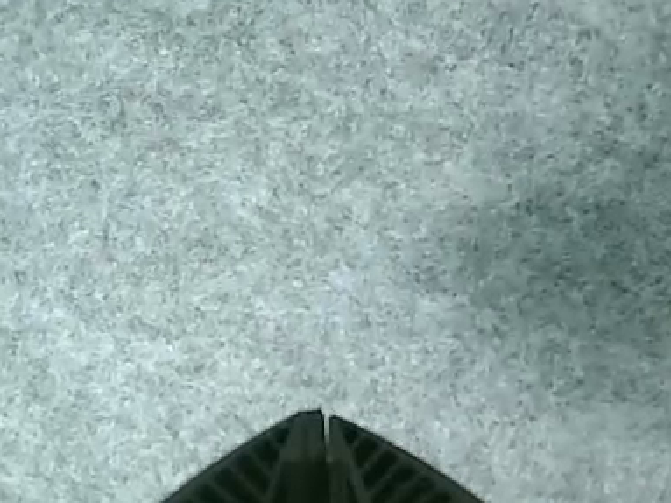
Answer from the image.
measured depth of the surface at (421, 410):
184 mm
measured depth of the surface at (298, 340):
188 mm
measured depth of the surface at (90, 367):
198 mm
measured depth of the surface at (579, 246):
174 mm
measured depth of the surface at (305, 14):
181 mm
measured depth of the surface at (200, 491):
106 mm
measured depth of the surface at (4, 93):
195 mm
